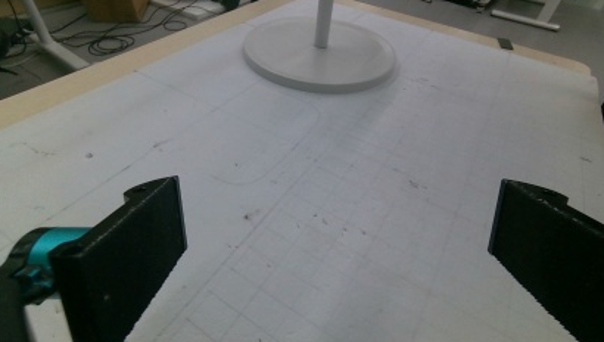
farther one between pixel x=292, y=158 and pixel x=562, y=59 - pixel x=562, y=59
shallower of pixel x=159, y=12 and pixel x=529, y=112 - pixel x=529, y=112
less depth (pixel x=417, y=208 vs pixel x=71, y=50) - pixel x=417, y=208
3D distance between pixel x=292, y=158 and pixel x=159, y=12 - 239.8 cm
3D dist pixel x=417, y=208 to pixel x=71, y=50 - 206.9 cm
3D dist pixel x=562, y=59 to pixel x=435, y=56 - 25.9 cm
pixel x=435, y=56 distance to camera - 49.7 cm
